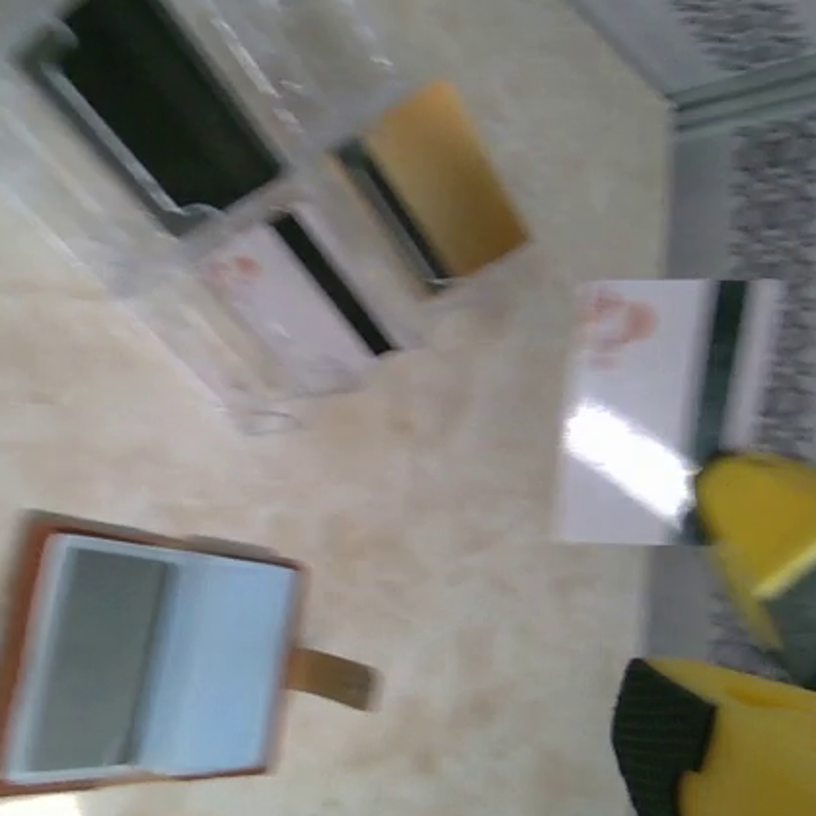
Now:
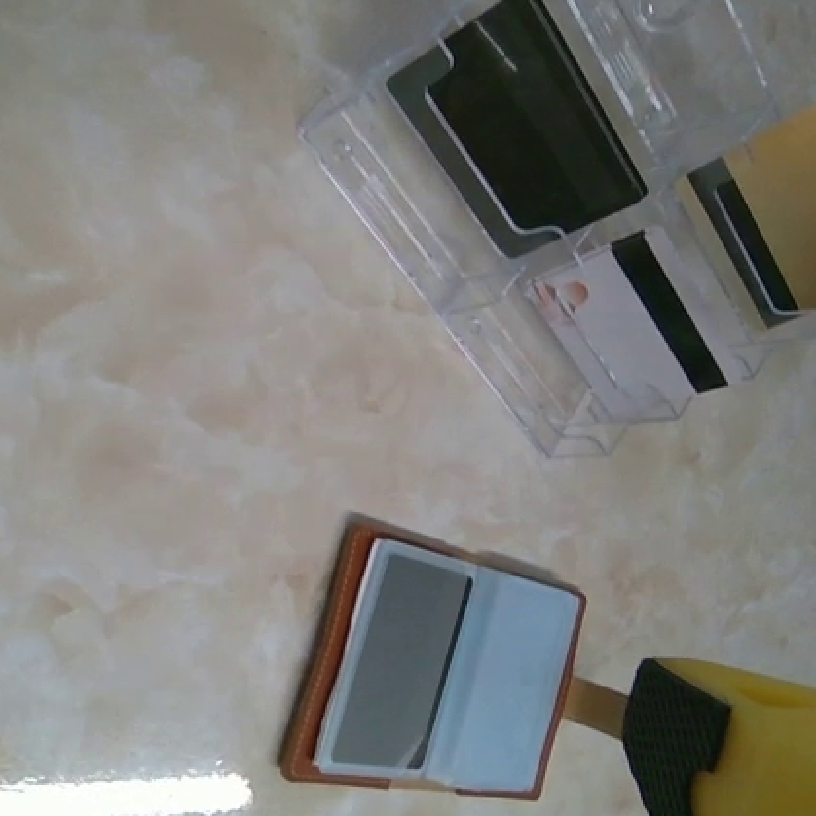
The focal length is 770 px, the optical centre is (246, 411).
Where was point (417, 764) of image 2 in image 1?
[125, 759]
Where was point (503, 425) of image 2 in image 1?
[199, 407]
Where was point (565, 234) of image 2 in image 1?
[218, 212]
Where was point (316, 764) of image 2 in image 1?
[3, 777]
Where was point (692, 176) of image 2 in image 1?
[332, 152]
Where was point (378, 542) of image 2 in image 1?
[59, 538]
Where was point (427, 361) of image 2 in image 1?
[106, 347]
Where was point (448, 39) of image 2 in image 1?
[64, 12]
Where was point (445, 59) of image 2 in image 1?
[67, 38]
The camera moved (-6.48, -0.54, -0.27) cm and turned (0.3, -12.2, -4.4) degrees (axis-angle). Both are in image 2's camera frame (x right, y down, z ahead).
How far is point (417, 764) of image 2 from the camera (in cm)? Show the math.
Match in image 1: (125, 759)
Lens distortion: small
With the camera's turn undone = (125, 759) rotated by (-0.3, 12.2, 4.4) degrees = (264, 755)
Disparity in x = 264 - 417 = -153 px
Pixels from centre = 264 - 246 = 18 px
Depth = (focal length * move right - pixels from centre * move ahead) / disparity = (770 * (-6.48) - 18 * (-0.27)) / (-153) = (-4989.6 - (-4.86)) / (-153) = -4984.74 / (-153) = 32.6 cm
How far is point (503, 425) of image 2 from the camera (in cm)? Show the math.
Match in image 1: (199, 407)
Lens distortion: small
With the camera's turn undone = (199, 407) rotated by (-0.3, 12.2, 4.4) degrees = (364, 414)
Disparity in x = 364 - 503 = -139 px
Pixels from centre = 364 - 246 = 118 px
Depth = (focal length * move right - pixels from centre * move ahead) / disparity = (770 * (-6.48) - 118 * (-0.27)) / (-139) = (-4989.6 - (-31.86)) / (-139) = -4957.74 / (-139) = 35.7 cm
